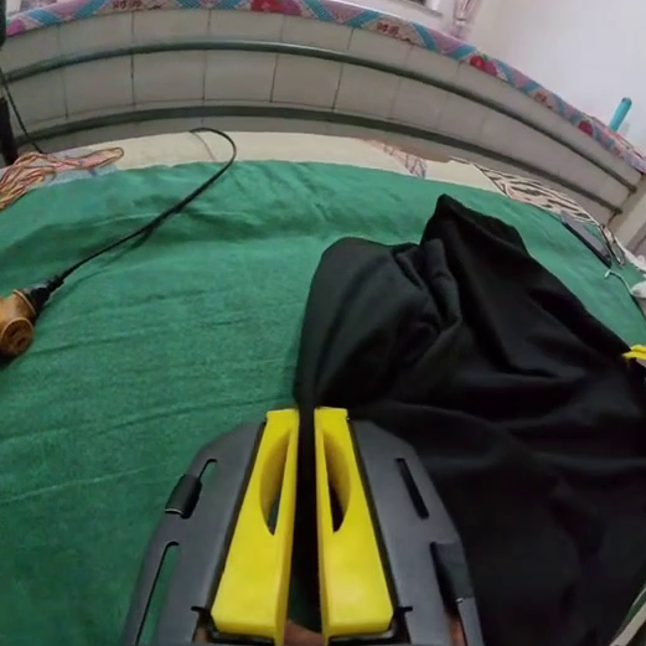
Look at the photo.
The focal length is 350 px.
1. hey which is further back, the point at (141, 192) or the point at (134, 425)
the point at (141, 192)
2. Give the depth of the point at (169, 156) relative to the camera. Measure in millimetres.
546mm
3. How much farther from the viewer is the point at (247, 293) than the point at (249, 370)? Measure in millimetres.
63mm
4. I want to know how far the point at (53, 490) is from the camera. Measure in millimetres.
180mm
5. Let me know the depth of the point at (138, 365). Measure in millimetres.
265mm
6. What's the straight distance from the point at (138, 365) over to the point at (247, 293)? Measure in millimetres.
128mm
